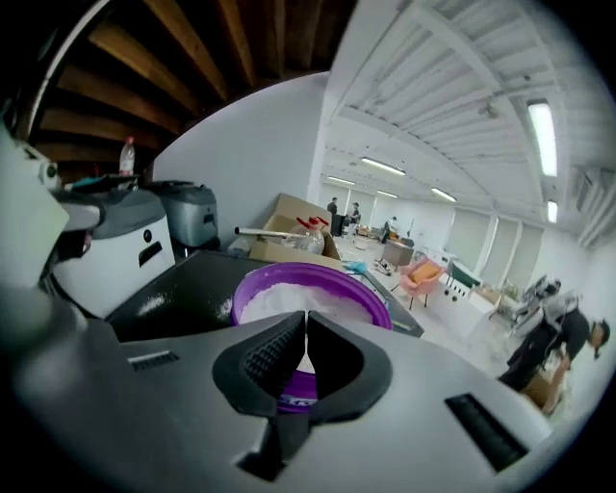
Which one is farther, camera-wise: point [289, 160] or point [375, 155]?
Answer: Point [375, 155]
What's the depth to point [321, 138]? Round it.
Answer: Around 5 ft
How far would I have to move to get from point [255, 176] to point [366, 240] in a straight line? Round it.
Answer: Around 16 ft
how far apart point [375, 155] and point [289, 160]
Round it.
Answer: Around 9 ft
